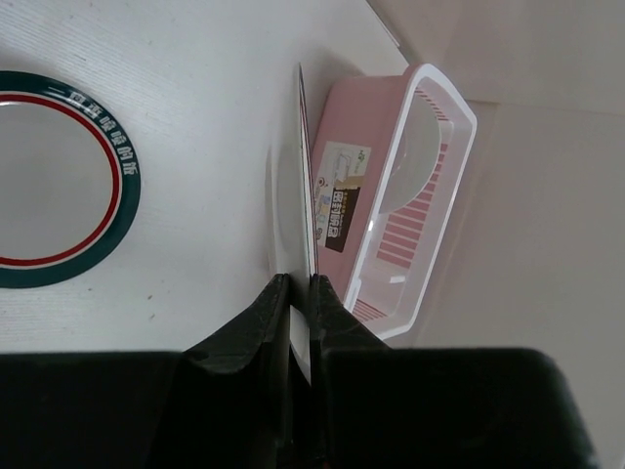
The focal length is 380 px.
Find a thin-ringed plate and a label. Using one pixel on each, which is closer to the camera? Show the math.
Thin-ringed plate: at (70, 176), depth ≈ 33.5 cm
Label: at (339, 181), depth ≈ 54.6 cm
Compare the depths: 33.5 < 54.6
Closer to the camera: thin-ringed plate
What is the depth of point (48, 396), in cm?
3.1
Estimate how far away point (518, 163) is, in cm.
81.0
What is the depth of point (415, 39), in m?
0.706
